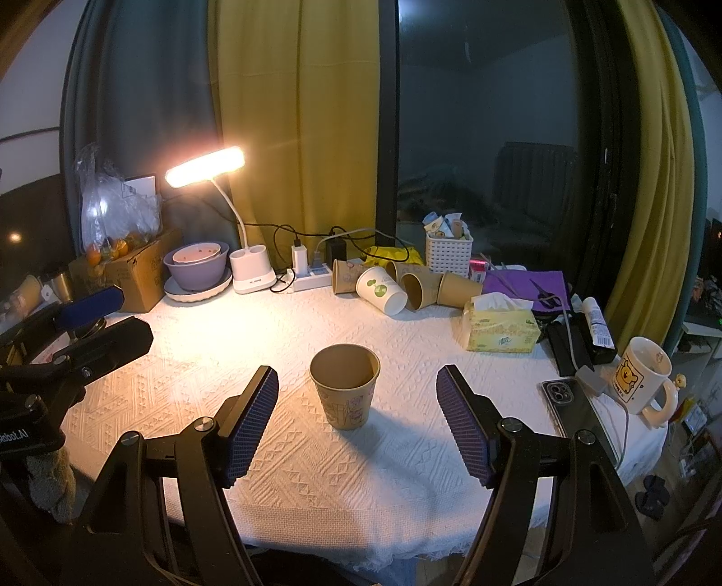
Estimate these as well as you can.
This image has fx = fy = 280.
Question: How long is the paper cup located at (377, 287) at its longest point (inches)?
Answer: about 3.9 inches

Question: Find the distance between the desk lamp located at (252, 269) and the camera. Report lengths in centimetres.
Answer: about 60.5 centimetres

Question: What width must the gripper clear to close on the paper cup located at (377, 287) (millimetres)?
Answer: about 60 millimetres

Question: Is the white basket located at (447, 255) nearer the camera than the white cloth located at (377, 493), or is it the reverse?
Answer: the white cloth

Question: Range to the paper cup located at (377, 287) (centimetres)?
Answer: about 49.8 centimetres

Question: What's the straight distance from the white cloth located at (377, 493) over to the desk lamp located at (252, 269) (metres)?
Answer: about 0.529 metres

